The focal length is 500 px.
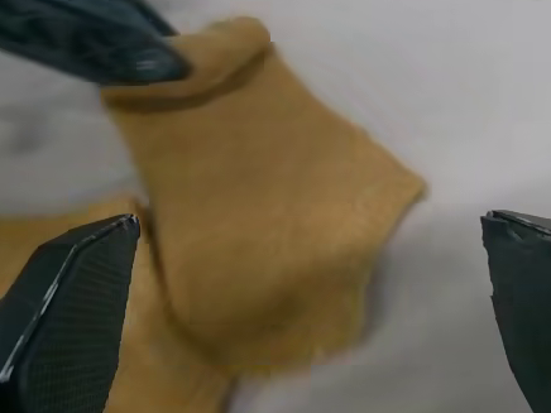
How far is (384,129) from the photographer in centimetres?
18.5

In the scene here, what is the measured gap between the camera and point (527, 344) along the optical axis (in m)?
0.083

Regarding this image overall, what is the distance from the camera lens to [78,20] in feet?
0.489

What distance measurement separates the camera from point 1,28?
148 mm

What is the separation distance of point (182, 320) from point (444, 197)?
0.092 meters

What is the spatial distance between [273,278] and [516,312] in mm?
69

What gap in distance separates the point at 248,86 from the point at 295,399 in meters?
0.118

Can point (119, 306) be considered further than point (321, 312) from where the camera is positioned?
No

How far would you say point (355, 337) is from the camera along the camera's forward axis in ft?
0.443

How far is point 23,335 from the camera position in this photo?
0.198ft

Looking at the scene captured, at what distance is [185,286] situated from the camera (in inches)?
5.48

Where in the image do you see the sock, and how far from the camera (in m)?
(272, 197), 0.160 m

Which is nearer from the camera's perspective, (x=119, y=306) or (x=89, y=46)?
(x=119, y=306)

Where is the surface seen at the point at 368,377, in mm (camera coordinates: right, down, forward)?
(23, 43, 129)

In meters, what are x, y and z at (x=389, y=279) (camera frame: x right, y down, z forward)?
(0.033, 0.021, 0.145)

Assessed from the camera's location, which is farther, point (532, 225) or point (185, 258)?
point (185, 258)

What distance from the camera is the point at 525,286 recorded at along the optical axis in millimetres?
84

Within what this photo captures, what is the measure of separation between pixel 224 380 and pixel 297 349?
2.1cm
